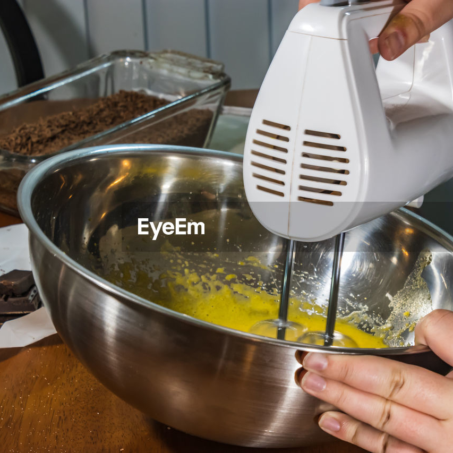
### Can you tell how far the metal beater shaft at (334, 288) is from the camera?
54.4 cm

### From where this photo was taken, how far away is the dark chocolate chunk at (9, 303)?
58.7 cm

